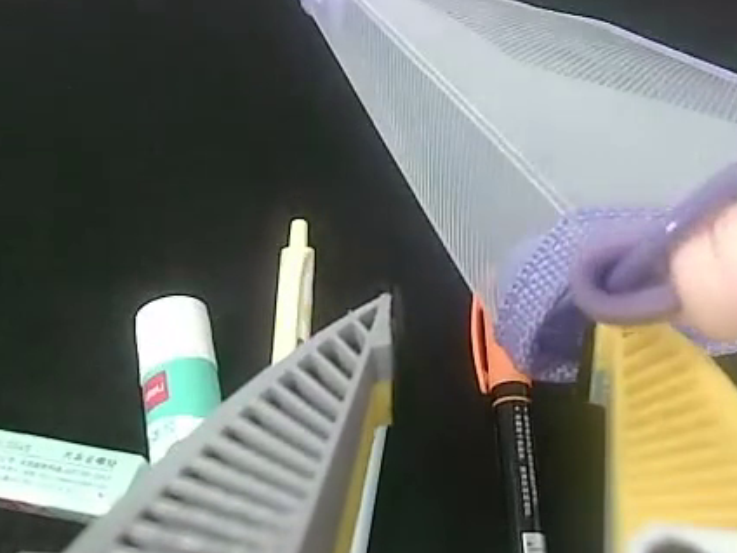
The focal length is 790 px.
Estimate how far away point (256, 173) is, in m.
0.30
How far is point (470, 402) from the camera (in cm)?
24.2
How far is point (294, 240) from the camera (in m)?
0.28
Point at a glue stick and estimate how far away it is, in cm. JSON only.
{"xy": [179, 364], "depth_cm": 22.6}
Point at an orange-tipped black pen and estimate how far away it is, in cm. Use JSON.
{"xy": [513, 468], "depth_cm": 22.3}
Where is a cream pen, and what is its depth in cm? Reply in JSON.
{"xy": [289, 294], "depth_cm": 26.0}
